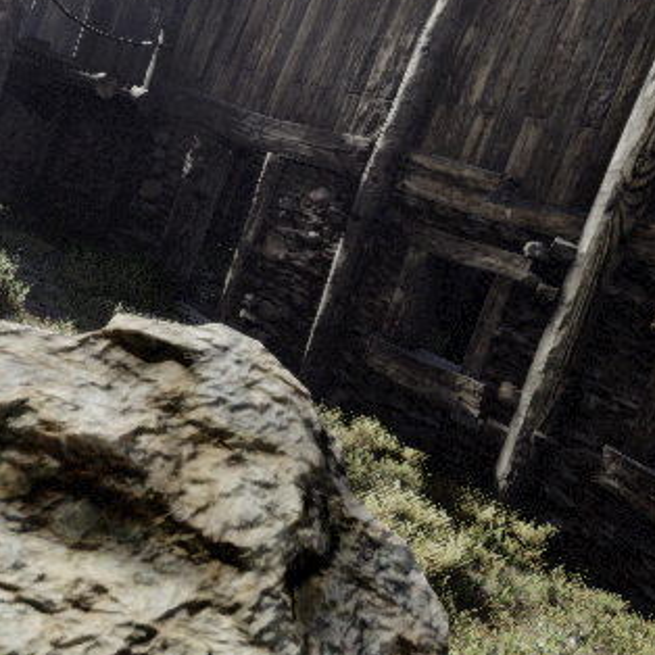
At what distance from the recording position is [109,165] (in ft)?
34.6

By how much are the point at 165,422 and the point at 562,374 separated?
14.1ft

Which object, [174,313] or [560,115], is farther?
[174,313]

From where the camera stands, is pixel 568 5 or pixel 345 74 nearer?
pixel 568 5

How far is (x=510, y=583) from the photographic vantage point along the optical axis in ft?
14.0

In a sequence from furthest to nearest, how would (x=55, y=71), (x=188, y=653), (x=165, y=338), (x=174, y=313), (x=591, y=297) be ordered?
(x=55, y=71) > (x=174, y=313) > (x=591, y=297) > (x=165, y=338) > (x=188, y=653)

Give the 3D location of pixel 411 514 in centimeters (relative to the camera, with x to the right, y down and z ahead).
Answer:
(58, 125, 438)

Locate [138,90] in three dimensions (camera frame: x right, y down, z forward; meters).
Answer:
(-2.59, -3.28, 9.61)

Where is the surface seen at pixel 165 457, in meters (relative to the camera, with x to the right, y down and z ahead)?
(-0.32, 0.26, 1.35)

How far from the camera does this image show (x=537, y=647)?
3.29 metres

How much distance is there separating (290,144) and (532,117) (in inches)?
115

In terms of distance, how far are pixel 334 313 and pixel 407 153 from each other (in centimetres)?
172

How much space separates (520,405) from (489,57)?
10.6 ft

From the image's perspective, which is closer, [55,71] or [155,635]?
[155,635]

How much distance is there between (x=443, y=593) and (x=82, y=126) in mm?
10143

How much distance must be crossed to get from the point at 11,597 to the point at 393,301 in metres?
5.50

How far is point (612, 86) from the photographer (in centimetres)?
536

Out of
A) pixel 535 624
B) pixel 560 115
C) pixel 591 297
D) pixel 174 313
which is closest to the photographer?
pixel 535 624

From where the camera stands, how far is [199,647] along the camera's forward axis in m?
1.05

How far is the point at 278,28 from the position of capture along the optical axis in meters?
8.34

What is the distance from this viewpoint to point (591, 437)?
16.3 ft

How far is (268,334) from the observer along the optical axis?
7.50 metres

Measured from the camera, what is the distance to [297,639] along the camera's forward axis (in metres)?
1.15
